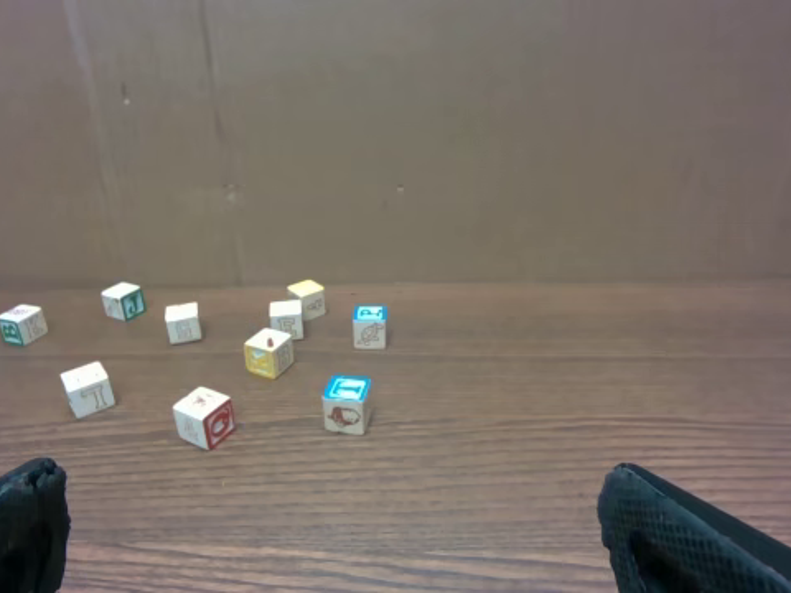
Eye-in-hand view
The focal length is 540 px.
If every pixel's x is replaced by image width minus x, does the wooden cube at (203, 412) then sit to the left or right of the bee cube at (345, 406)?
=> Right.
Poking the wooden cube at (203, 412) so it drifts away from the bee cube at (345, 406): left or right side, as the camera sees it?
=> Right.
